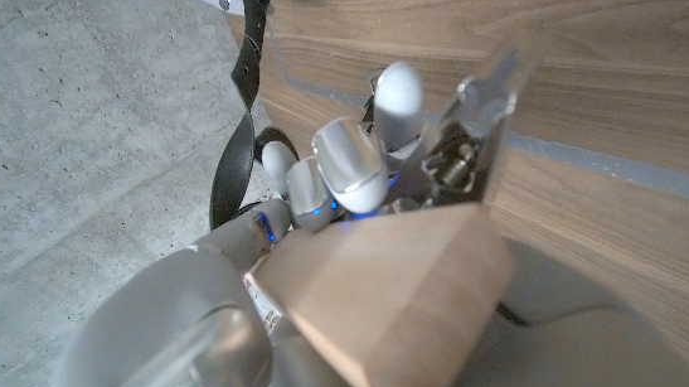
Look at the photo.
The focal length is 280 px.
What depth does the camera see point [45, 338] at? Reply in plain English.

676 mm or so.

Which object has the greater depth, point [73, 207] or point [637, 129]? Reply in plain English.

Point [73, 207] lies farther out.

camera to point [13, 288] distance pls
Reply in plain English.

It's 598 mm away.

